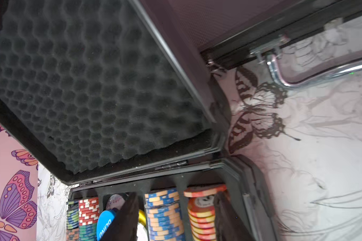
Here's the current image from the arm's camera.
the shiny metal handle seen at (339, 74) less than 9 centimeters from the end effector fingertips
No.

